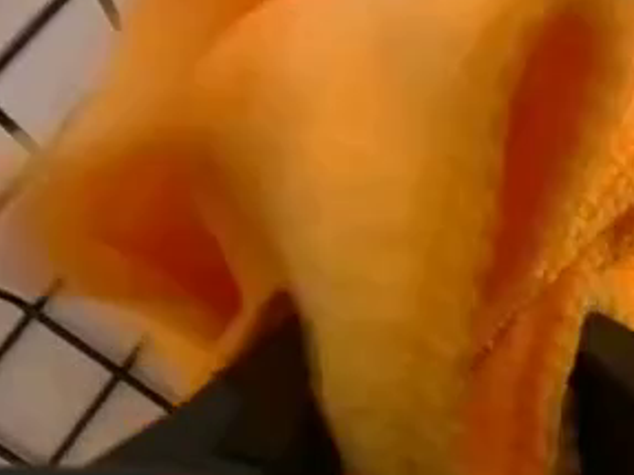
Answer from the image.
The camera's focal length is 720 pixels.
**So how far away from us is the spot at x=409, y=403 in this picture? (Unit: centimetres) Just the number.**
7.3

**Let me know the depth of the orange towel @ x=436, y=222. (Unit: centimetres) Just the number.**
7.3

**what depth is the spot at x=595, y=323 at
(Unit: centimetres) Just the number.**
8.5

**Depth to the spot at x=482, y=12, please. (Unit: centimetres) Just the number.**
7.3

